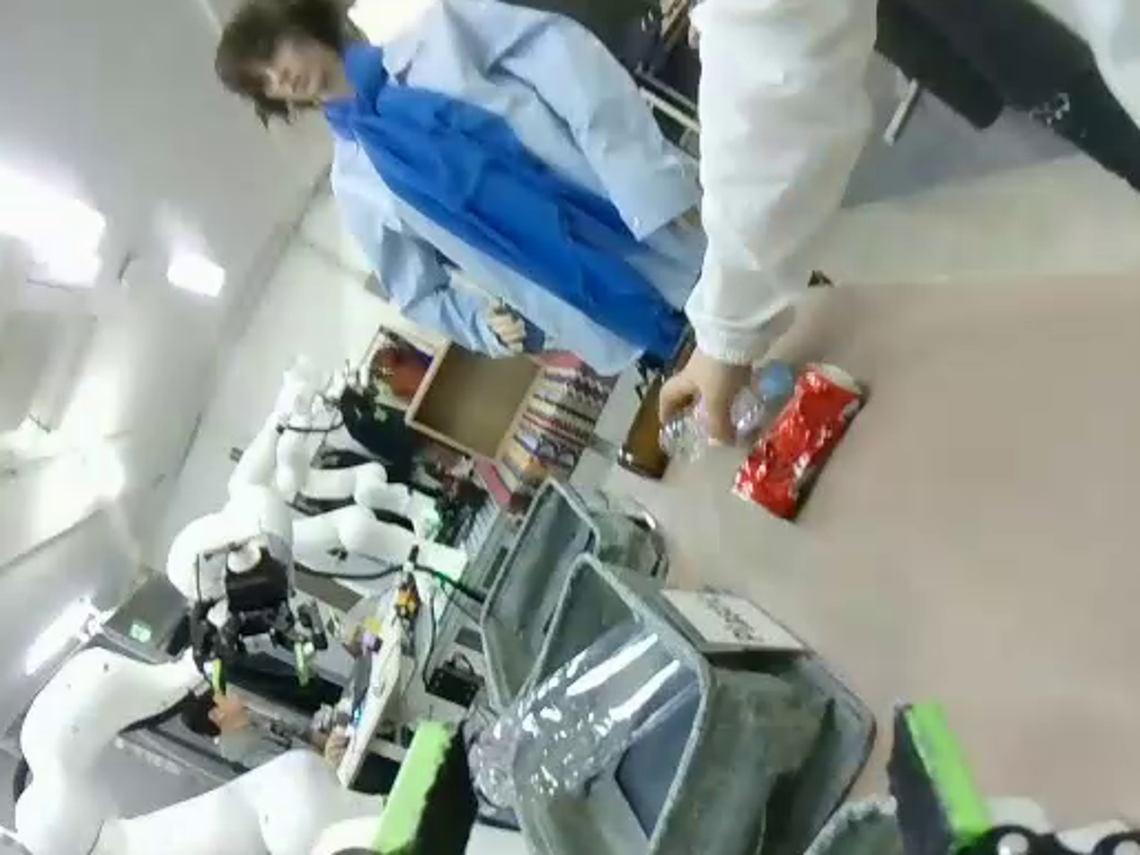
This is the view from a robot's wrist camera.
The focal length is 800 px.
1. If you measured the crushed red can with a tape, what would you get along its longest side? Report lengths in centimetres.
12.1
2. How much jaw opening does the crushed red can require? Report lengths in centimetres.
4.9
